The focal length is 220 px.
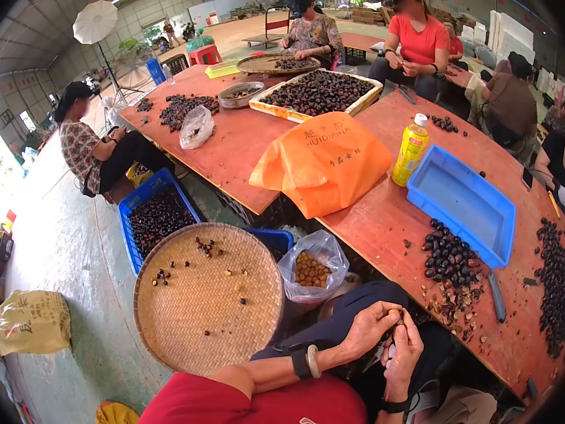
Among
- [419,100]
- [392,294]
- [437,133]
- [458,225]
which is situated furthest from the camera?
[419,100]

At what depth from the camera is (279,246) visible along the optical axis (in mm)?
886

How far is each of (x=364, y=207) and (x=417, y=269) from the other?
0.204 metres

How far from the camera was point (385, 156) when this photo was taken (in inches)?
21.74

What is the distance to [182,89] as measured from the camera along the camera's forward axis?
3.929 ft

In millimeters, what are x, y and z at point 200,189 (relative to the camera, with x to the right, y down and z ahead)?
(-468, -129, 1180)

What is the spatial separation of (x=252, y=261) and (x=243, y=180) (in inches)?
11.35

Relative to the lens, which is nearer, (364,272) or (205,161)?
(205,161)

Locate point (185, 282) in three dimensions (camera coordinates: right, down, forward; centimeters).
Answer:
(-35.8, 26.6, 72.4)

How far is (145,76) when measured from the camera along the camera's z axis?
7.099ft

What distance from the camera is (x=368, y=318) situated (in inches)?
12.48

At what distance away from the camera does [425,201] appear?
0.453 meters

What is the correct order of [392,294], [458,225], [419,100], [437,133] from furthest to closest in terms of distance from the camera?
[419,100]
[437,133]
[458,225]
[392,294]

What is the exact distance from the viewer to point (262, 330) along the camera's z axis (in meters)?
0.604

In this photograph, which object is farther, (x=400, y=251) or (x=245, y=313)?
(x=245, y=313)

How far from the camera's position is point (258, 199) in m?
0.619

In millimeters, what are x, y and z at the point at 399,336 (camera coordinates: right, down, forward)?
(203, 213, 287)

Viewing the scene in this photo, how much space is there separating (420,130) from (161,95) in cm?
157.8

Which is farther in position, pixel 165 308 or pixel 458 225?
pixel 165 308

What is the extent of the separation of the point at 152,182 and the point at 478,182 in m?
1.558

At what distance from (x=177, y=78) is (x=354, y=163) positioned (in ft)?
5.671

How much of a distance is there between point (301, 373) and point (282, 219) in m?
0.695

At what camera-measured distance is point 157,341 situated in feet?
1.910
